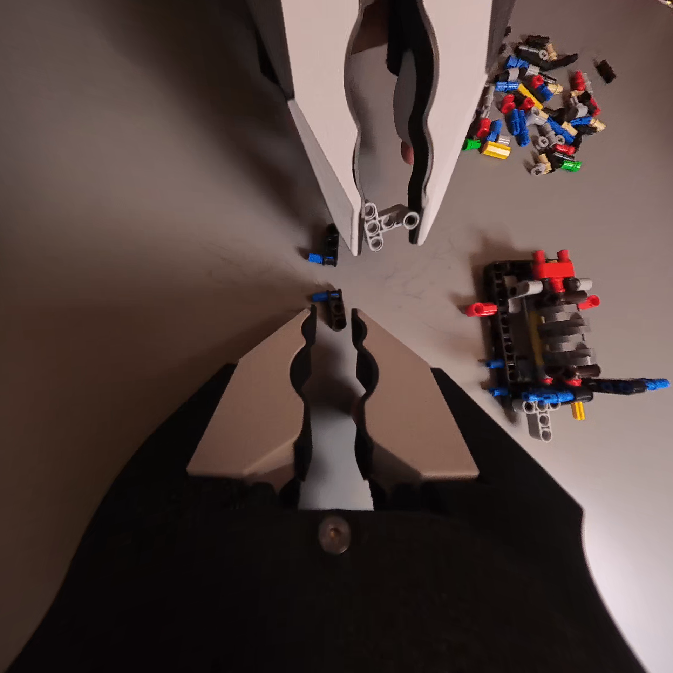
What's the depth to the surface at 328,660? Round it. Around 0.04 m.
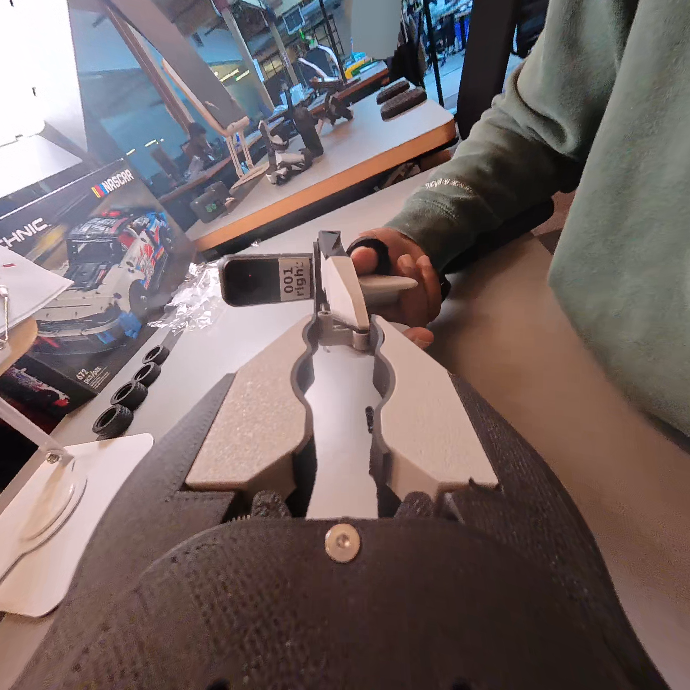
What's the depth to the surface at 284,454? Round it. Around 0.07 m.
